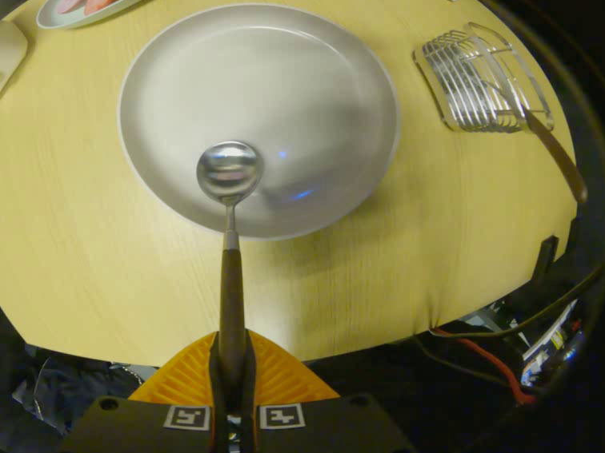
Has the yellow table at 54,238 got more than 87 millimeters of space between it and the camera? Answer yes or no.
yes
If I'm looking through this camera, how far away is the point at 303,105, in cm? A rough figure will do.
18 centimeters
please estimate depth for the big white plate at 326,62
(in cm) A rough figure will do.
17 centimeters
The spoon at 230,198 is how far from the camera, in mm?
166 millimeters
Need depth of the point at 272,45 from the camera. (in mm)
160 millimeters
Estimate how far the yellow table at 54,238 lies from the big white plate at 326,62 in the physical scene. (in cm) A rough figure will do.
32 centimeters
